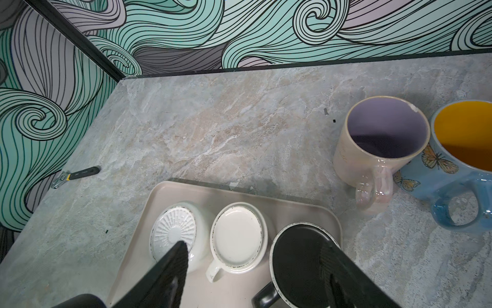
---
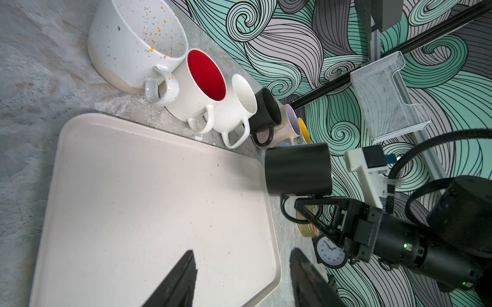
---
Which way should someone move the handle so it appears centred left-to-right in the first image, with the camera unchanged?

left

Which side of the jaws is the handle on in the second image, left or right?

left

